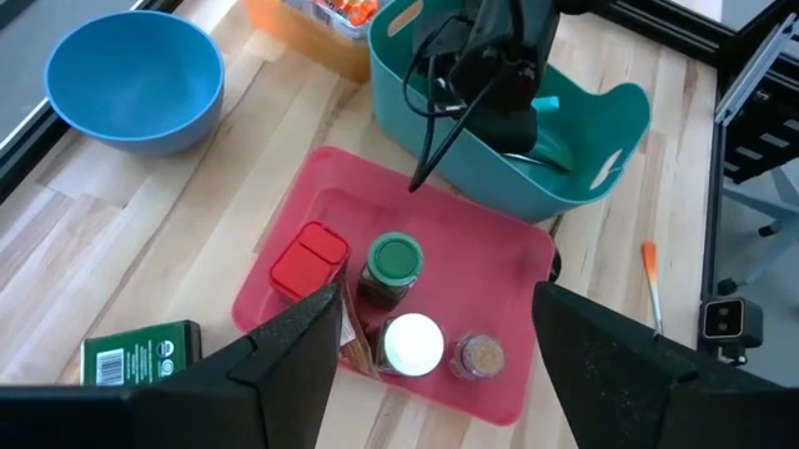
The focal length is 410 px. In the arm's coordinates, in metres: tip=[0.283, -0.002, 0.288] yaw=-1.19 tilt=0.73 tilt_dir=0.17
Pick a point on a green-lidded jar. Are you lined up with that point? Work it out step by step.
Green-lidded jar: at (395, 261)
Spot straight below the gripper: (371, 348)
Error right in the image ~ 0.019 m
Error up in the image ~ 0.067 m
Image right, in the arm's axes = (cos(yaw), sin(yaw)) = (cos(-1.19), sin(-1.19)) = (0.372, -0.928)
Image up, in the arm's axes = (-sin(yaw), cos(yaw)) = (0.928, 0.372)
Move = error right * image right + error up * image up = 0.019 * (0.372, -0.928) + 0.067 * (0.928, 0.372) = (0.069, 0.007) m
Goal = tip + move = (0.283, -0.002) + (0.069, 0.007) = (0.352, 0.005) m
Length of the move = sqrt(0.069**2 + 0.007**2) = 0.069 m
Lined up (within 0.02 m)? 0.069 >= 0.02, so no
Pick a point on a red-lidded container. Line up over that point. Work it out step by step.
Red-lidded container: at (312, 261)
Spot straight below the gripper: (371, 348)
Error right in the image ~ -0.045 m
Error up in the image ~ 0.071 m
Image right, in the arm's axes = (cos(yaw), sin(yaw)) = (cos(-1.19), sin(-1.19)) = (0.372, -0.928)
Image up, in the arm's axes = (-sin(yaw), cos(yaw)) = (0.928, 0.372)
Move = error right * image right + error up * image up = -0.045 * (0.372, -0.928) + 0.071 * (0.928, 0.372) = (0.049, 0.068) m
Goal = tip + move = (0.283, -0.002) + (0.049, 0.068) = (0.332, 0.066) m
Length of the move = sqrt(0.049**2 + 0.068**2) = 0.084 m
Lined up to begin with (within 0.02 m)? 0.084 >= 0.02, so no
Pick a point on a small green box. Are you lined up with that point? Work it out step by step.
Small green box: at (134, 357)
Spot straight below the gripper: (371, 348)
Error right in the image ~ -0.186 m
Error up in the image ~ -0.003 m
Image right, in the arm's axes = (cos(yaw), sin(yaw)) = (cos(-1.19), sin(-1.19)) = (0.372, -0.928)
Image up, in the arm's axes = (-sin(yaw), cos(yaw)) = (0.928, 0.372)
Move = error right * image right + error up * image up = -0.186 * (0.372, -0.928) + (-0.003) * (0.928, 0.372) = (-0.072, 0.171) m
Goal = tip + move = (0.283, -0.002) + (-0.072, 0.171) = (0.211, 0.169) m
Length of the move = sqrt((-0.072)**2 + 0.171**2) = 0.186 m
Lined up (within 0.02 m)? 0.186 >= 0.02, so no
